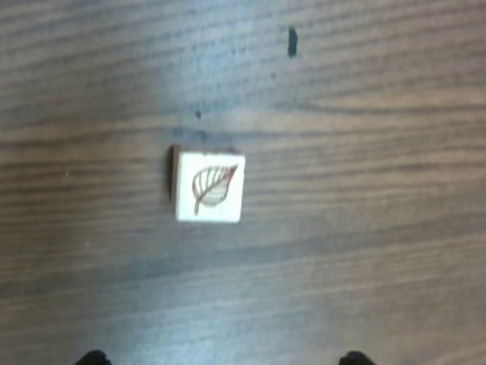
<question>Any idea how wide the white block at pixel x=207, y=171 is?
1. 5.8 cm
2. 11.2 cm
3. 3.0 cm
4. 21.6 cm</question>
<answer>3</answer>
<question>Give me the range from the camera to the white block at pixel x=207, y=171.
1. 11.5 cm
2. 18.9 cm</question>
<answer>2</answer>
